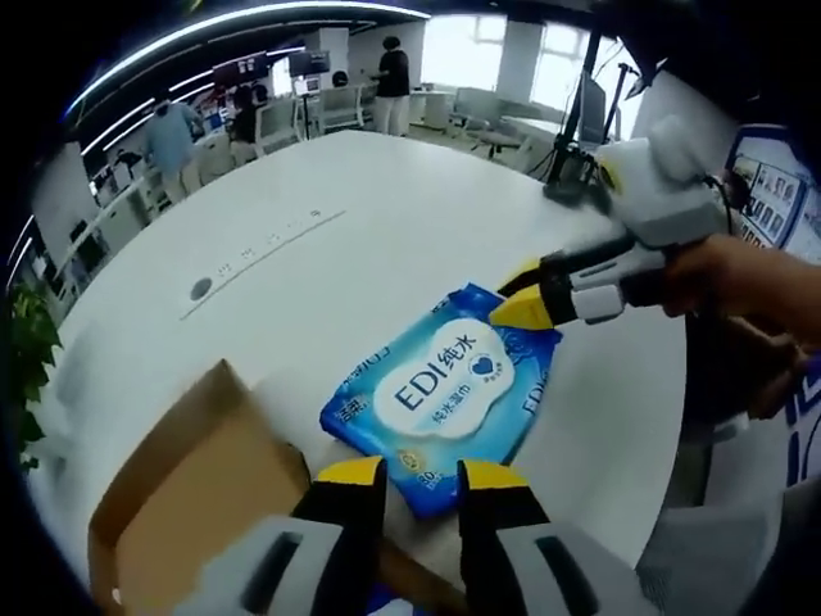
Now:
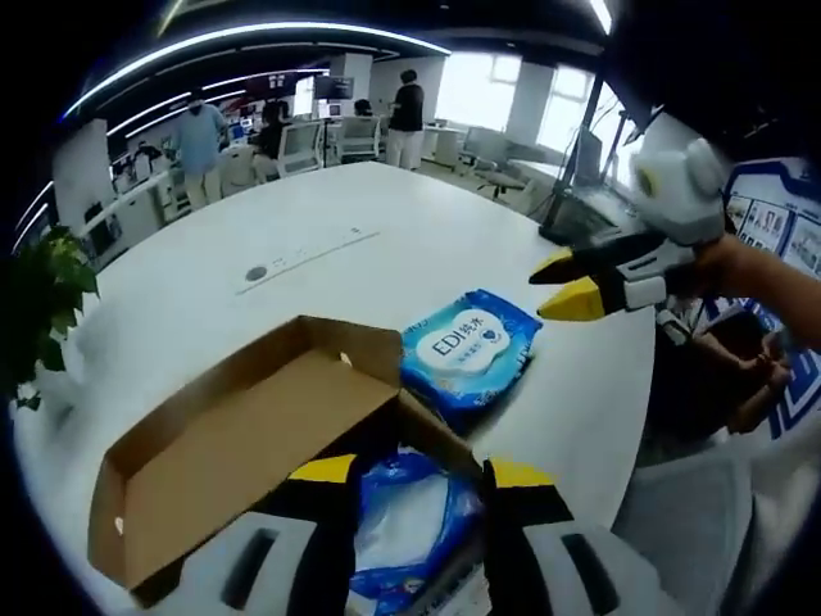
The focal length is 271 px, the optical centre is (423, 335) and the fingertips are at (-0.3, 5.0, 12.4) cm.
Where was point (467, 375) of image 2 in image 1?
[447, 442]
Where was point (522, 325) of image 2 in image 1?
[534, 343]
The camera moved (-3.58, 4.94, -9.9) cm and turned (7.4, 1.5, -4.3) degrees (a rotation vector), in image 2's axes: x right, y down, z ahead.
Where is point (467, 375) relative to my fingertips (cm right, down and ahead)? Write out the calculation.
Same point in image 1: (447, 442)
Lens distortion: small
With the camera's turn undone = (447, 442) rotated by (-7.4, -1.5, 4.3) degrees = (431, 486)
Parallax in y = 486 - 375 = 111 px
Pixels from centre = 486 - 335 = 151 px
Depth = (focal length × move down - pixels from centre × move ahead) / parallax = (271 × 4.94 - 151 × (-9.9)) / 111 = (1338.74 - (-1494.9)) / 111 = 2833.64 / 111 = 25.5 cm
Right of the camera = (x - centre x) × depth / focal length = (467 - 423) × 25.5 / 271 = 4.1 cm
Down from the camera = (y - centre y) × depth / focal length = (375 - 335) × 25.5 / 271 = 3.8 cm
Offset = (right, down, depth) - fingertips = (4.1, 3.8, 25.5) - (-0.3, 5.0, 12.4) = (4.4, -1.2, 13.1) cm
Between the fingers? no
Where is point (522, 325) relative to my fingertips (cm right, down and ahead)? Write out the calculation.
Same point in image 1: (534, 343)
Lens distortion: small
With the camera's turn undone = (534, 343) rotated by (-7.4, -1.5, 4.3) degrees = (525, 386)
Parallax in y = 386 - 325 = 61 px
Pixels from centre = 386 - 335 = 51 px
Depth = (focal length × move down - pixels from centre × move ahead) / parallax = (271 × 4.94 - 51 × (-9.9)) / 61 = (1338.74 - (-504.9)) / 61 = 1843.64 / 61 = 30.2 cm
Right of the camera ≈ 11.6 cm
Down from the camera ≈ -1.2 cm
Offset = (right, down, depth) - fingertips = (11.6, -1.2, 30.2) - (-0.3, 5.0, 12.4) = (11.9, -6.2, 17.8) cm
Between the fingers? no
